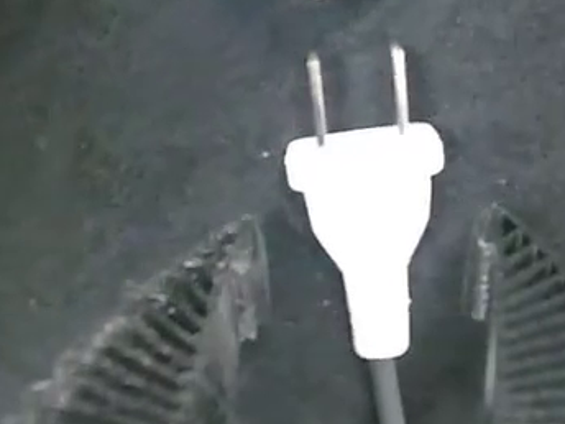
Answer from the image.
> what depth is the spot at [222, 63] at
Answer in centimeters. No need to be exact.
12cm.
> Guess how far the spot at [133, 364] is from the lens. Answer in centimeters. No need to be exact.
10cm.
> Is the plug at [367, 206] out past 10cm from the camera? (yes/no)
Yes.
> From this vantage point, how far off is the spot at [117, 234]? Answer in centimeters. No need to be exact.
13cm.
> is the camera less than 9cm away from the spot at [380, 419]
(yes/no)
No.
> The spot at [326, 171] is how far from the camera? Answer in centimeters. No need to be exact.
12cm.
